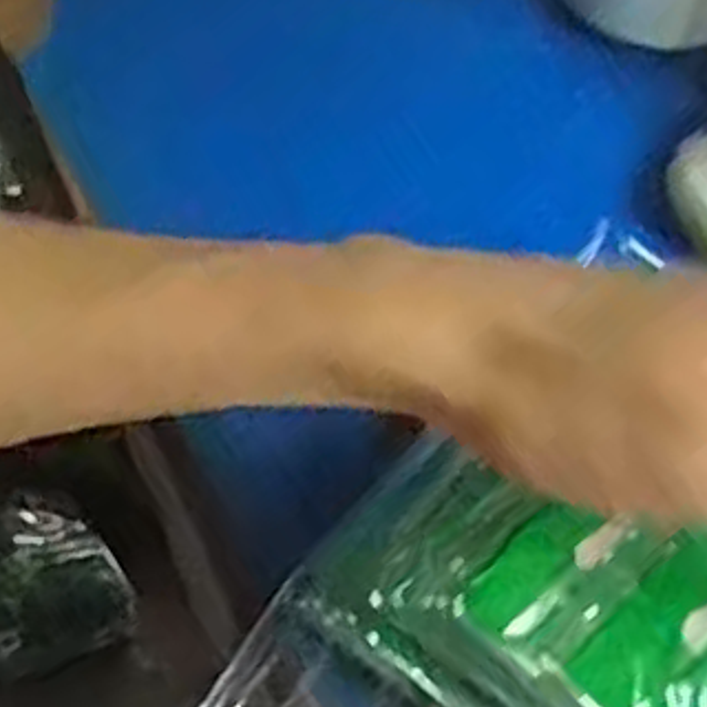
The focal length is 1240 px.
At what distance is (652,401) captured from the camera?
275mm

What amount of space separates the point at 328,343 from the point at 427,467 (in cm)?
12.6

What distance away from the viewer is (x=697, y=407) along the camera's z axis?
0.274 meters

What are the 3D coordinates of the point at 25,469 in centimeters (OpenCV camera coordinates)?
(-30.3, 10.8, 112.0)

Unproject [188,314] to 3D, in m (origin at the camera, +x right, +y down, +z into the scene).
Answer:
(-0.039, -0.009, 0.293)

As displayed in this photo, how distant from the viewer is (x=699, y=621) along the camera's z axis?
0.365 m

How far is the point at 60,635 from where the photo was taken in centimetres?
111.7

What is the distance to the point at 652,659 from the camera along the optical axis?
1.169 ft

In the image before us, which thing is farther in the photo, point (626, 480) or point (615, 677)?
point (615, 677)

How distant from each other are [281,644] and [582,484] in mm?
136

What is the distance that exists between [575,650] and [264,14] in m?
0.364

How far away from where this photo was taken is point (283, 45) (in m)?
0.612

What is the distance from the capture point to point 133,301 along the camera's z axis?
292mm

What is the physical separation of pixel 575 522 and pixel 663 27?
314 millimetres

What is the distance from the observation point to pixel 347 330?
0.294m

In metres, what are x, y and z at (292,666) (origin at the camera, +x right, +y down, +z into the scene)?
(-0.019, 0.096, 0.379)

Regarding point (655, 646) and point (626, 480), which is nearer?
point (626, 480)

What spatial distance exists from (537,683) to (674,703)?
0.037 metres

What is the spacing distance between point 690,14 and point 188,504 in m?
0.323

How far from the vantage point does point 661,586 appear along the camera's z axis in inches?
14.44
